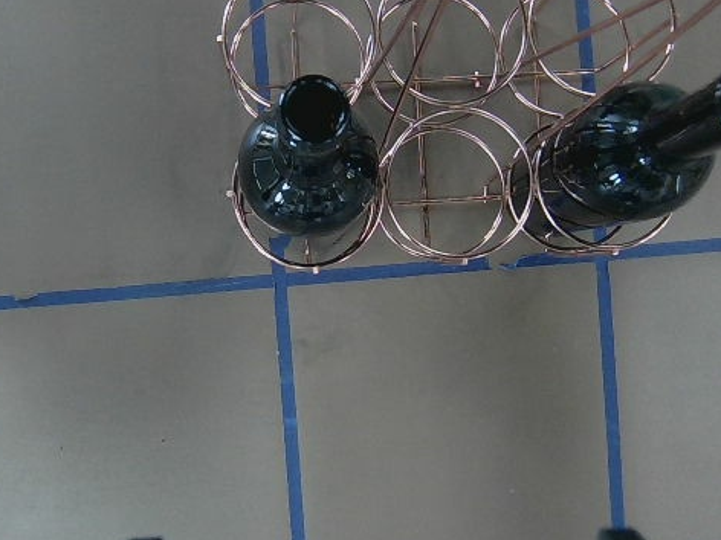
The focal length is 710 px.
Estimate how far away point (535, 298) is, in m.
0.520
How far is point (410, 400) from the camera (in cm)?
51.7
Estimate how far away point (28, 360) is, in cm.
50.6
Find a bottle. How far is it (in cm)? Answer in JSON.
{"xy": [309, 157], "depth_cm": 28.0}
